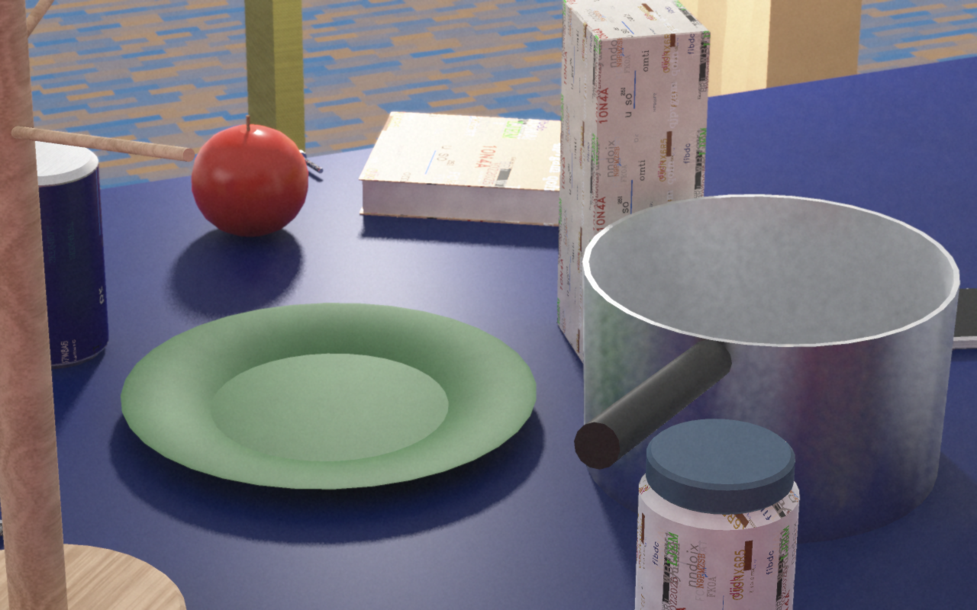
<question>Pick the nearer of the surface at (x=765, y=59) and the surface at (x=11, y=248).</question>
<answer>surface at (x=11, y=248)</answer>
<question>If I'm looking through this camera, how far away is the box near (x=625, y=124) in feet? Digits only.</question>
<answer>4.9</answer>
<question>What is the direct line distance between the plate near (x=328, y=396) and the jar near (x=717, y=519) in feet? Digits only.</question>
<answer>1.4</answer>
